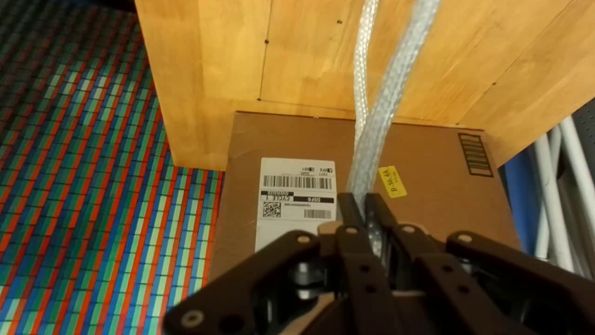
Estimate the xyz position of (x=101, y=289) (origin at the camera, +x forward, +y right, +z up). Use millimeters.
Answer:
(777, -450, -273)

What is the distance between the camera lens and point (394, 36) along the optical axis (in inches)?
15.62

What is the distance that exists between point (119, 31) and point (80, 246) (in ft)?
2.40

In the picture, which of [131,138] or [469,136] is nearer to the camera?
[469,136]

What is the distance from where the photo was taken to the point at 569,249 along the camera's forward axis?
0.82 meters

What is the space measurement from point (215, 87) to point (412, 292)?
1.410 feet

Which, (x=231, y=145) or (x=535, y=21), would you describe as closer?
(x=535, y=21)

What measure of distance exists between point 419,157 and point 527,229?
0.93 meters

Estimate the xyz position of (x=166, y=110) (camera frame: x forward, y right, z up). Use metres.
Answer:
(0.522, -0.202, 0.090)

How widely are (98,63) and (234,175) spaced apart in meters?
0.89

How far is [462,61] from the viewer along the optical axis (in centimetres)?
42.7

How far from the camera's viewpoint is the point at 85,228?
2.725 feet

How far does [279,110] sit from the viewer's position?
1.685 ft

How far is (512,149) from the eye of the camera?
0.59 metres

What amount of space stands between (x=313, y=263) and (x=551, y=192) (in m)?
0.97

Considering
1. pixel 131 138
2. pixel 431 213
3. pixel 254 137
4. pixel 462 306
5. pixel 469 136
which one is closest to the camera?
pixel 462 306

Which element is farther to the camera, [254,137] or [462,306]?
[254,137]

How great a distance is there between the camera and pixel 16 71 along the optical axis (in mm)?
992

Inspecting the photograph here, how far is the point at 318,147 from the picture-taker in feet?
1.61

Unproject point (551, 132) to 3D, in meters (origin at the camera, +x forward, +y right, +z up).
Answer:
(0.978, 0.723, 0.107)

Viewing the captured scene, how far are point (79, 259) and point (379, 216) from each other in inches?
34.24

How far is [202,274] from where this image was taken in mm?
844

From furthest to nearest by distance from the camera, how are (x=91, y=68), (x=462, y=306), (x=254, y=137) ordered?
(x=91, y=68), (x=254, y=137), (x=462, y=306)
